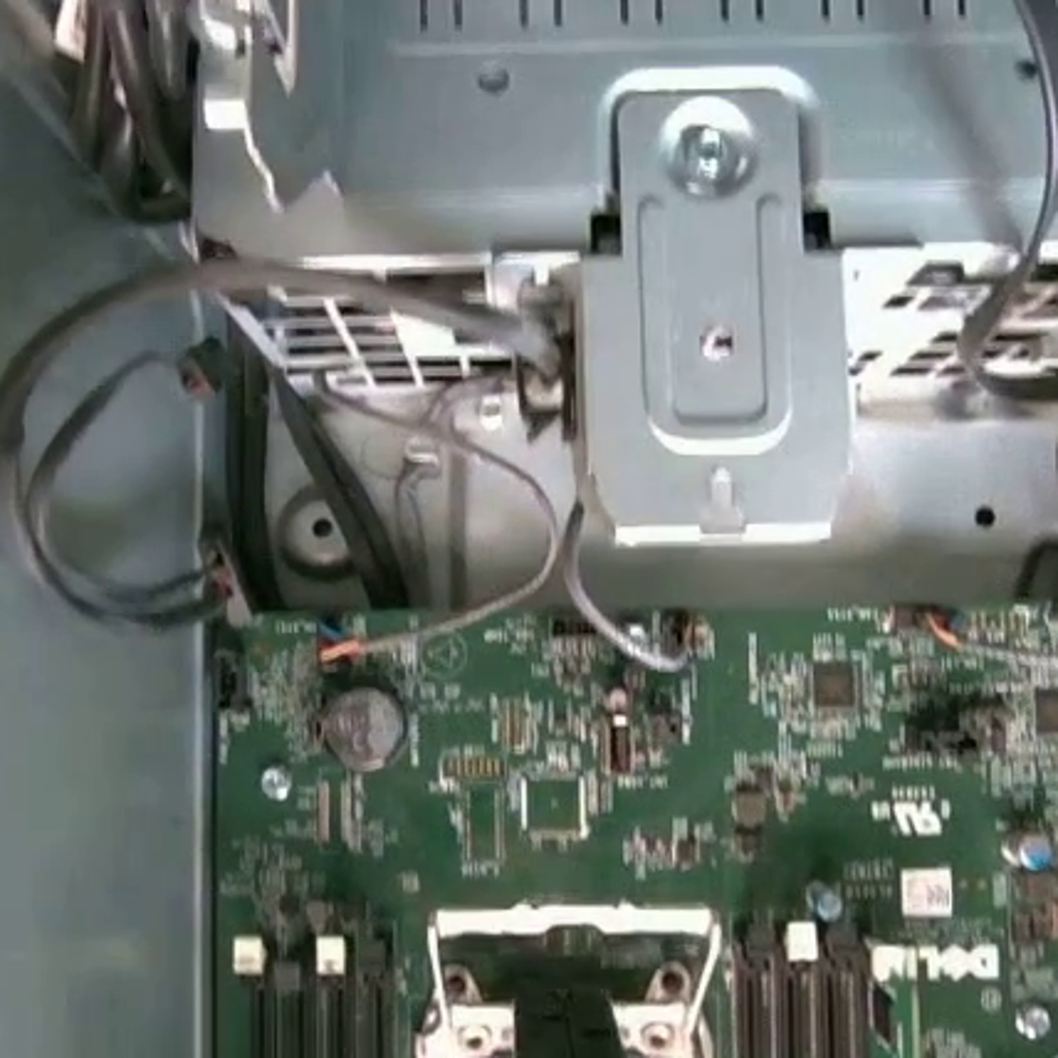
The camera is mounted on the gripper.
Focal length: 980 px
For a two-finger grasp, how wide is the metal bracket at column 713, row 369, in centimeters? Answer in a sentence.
To fit around the metal bracket at column 713, row 369, the fingers should spread 4.8 cm.

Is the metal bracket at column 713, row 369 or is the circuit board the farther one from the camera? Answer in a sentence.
Checking the metal bracket at column 713, row 369 against the circuit board, the farther from the camera turns out to be the circuit board.

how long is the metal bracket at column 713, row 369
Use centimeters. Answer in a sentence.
The longest visible dimension of the metal bracket at column 713, row 369 is 8.4 cm.

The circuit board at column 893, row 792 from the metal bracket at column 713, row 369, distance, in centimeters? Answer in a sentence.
The metal bracket at column 713, row 369 lies at a distance from the circuit board at column 893, row 792 of about 13.5 cm.

